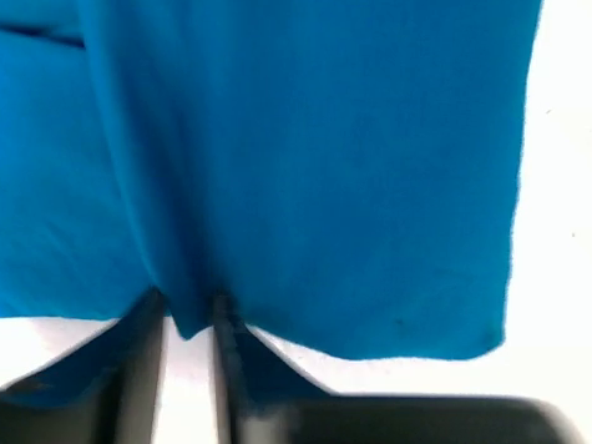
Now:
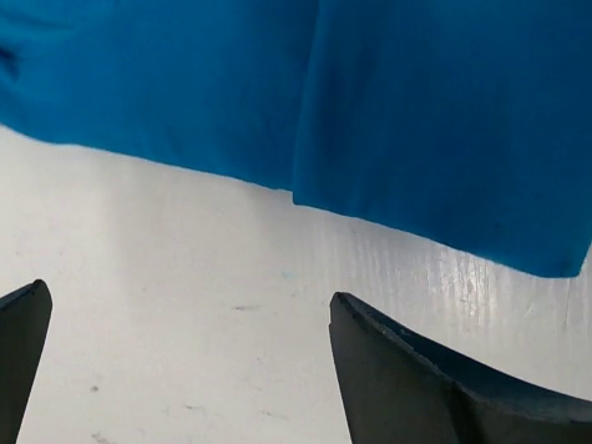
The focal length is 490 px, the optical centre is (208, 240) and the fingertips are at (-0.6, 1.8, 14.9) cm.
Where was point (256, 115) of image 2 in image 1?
[47, 233]
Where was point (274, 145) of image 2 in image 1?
[84, 265]
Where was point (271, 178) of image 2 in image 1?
[95, 307]
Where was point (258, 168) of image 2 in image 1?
[73, 300]
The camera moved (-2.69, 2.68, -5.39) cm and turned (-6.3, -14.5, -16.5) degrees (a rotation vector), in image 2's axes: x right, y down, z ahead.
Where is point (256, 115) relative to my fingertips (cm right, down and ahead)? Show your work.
Match in image 1: (47, 233)
Lens distortion: small
Without the rotation = (47, 233) rotated by (6.3, 14.5, 16.5) degrees = (190, 154)
Parallax in x = 190 - 256 = -66 px
Pixels from centre = 190 - 208 = -18 px
Depth = (focal length * move right - pixels from centre * move ahead) / parallax = (490 * (-2.69) - (-18) * (-5.39)) / (-66) = (-1318.1 - 97.02) / (-66) = -1415.12 / (-66) = 21.4 cm
Right of the camera = (x - centre x) * depth / focal length = (256 - 208) * 21.4 / 490 = 2.1 cm
Down from the camera = (y - centre y) * depth / focal length = (115 - 240) * 21.4 / 490 = -5.5 cm
Offset = (right, down, depth) - fingertips = (2.1, -5.5, 21.4) - (-0.6, 1.8, 14.9) = (2.7, -7.3, 6.5) cm
Between the fingers? no
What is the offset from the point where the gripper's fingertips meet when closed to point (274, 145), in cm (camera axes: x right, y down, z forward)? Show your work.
Match in image 1: (84, 265)
Lens distortion: small
Without the rotation = (84, 265) rotated by (6.3, 14.5, 16.5) degrees = (215, 194)
Parallax in x = 215 - 274 = -59 px
Pixels from centre = 215 - 208 = 7 px
Depth = (focal length * move right - pixels from centre * move ahead) / parallax = (490 * (-2.69) - 7 * (-5.39)) / (-59) = (-1318.1 - (-37.73)) / (-59) = -1280.37 / (-59) = 21.7 cm
Right of the camera = (x - centre x) * depth / focal length = (274 - 208) * 21.7 / 490 = 2.9 cm
Down from the camera = (y - centre y) * depth / focal length = (145 - 240) * 21.7 / 490 = -4.2 cm
Offset = (right, down, depth) - fingertips = (2.9, -4.2, 21.7) - (-0.6, 1.8, 14.9) = (3.5, -6.0, 6.8) cm
Between the fingers? no
